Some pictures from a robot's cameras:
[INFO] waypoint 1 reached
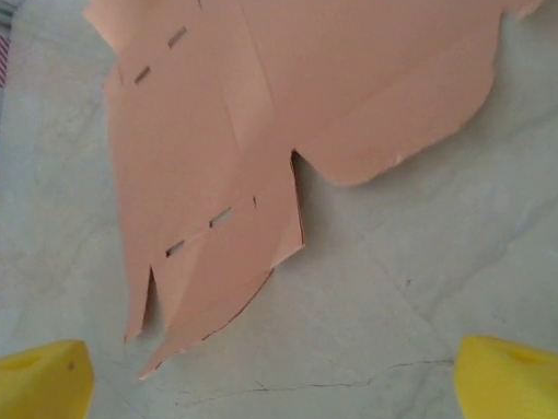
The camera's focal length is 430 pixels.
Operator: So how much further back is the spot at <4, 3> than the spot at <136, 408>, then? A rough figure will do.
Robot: 35 centimeters
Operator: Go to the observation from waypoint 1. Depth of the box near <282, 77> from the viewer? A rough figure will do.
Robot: 23 centimeters
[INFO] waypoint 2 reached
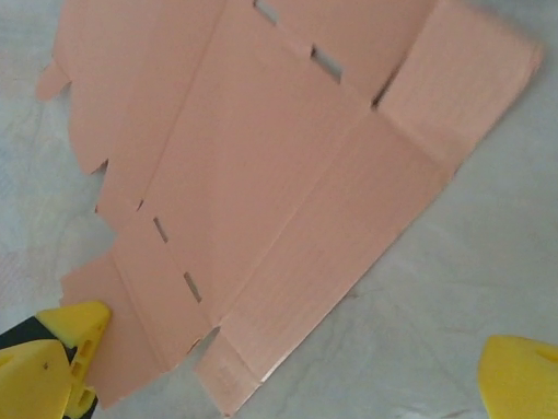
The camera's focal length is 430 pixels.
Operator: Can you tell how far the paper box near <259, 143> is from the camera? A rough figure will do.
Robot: 21 centimeters
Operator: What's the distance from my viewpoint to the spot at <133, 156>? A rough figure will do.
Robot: 29 centimeters
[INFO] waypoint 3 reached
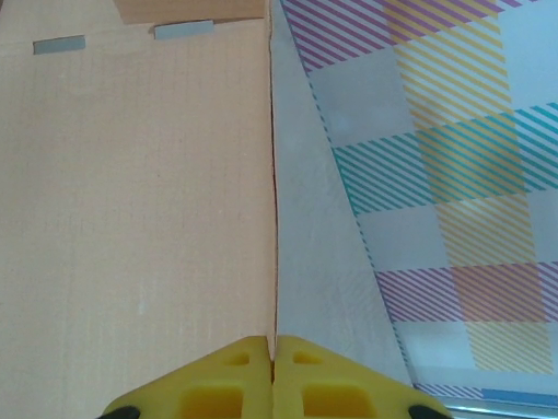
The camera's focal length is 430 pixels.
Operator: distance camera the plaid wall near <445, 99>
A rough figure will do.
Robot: 41 centimeters
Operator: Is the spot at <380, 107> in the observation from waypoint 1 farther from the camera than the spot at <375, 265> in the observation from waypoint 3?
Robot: Nope
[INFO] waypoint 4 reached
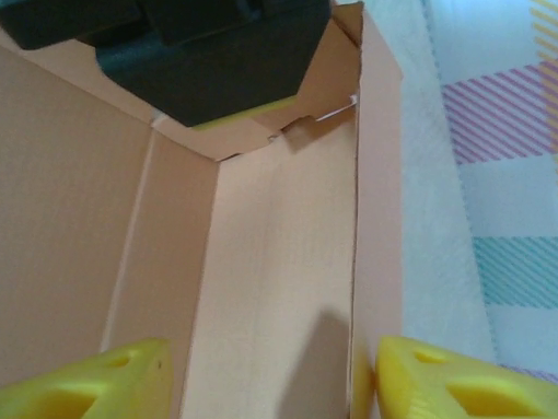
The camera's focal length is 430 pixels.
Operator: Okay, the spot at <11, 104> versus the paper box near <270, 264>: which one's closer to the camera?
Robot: The spot at <11, 104>
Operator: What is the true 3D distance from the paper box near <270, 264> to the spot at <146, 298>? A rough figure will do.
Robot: 5 centimeters
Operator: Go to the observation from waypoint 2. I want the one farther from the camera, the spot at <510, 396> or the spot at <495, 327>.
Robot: The spot at <495, 327>
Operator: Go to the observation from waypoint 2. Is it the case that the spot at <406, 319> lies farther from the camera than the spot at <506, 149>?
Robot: Yep
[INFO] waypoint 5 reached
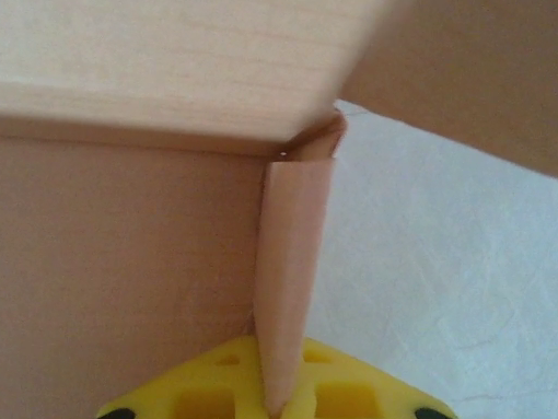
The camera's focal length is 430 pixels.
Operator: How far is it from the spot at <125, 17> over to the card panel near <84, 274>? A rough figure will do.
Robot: 5 centimeters
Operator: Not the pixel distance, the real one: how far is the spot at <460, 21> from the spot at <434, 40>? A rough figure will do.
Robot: 1 centimeter
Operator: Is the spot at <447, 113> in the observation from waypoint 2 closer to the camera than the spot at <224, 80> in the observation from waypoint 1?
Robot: Yep
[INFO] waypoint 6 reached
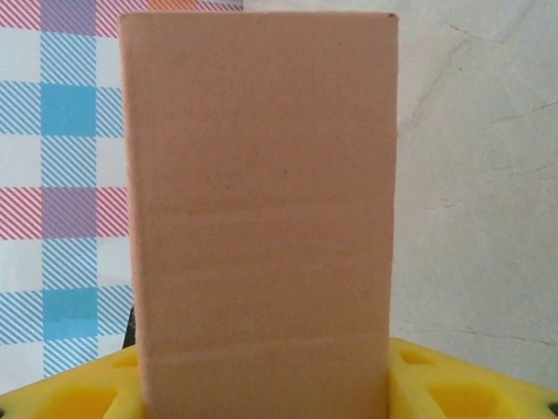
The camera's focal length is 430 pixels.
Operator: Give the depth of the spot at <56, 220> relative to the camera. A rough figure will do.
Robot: 71 centimeters
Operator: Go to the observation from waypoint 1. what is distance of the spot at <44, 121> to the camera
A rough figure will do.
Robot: 48 centimeters
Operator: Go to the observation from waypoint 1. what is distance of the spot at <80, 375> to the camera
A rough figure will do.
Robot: 9 centimeters
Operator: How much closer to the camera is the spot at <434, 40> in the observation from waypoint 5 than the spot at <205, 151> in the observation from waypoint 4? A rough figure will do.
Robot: 10 centimeters
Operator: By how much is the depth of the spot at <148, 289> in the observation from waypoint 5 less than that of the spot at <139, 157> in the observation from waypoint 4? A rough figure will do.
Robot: 8 centimeters
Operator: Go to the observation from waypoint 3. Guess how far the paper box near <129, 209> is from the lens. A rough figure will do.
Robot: 14 centimeters
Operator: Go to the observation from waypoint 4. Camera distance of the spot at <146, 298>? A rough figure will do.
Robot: 18 centimeters
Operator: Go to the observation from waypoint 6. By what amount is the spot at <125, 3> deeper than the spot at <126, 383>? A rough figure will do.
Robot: 66 centimeters
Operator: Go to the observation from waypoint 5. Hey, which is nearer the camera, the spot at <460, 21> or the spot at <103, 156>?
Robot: The spot at <103, 156>
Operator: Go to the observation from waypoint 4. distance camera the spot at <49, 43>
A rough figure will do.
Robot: 7 centimeters
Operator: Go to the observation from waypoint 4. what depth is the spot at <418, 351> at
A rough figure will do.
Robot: 8 centimeters
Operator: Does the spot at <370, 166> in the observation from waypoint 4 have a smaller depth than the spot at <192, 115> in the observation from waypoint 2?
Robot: Yep
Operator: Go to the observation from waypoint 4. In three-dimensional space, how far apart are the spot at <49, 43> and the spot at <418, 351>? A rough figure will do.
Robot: 9 centimeters
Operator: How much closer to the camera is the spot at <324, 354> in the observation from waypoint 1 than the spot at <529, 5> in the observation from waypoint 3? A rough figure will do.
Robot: 15 centimeters
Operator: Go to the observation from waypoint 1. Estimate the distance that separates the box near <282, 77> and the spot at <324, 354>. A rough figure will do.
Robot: 14 centimeters
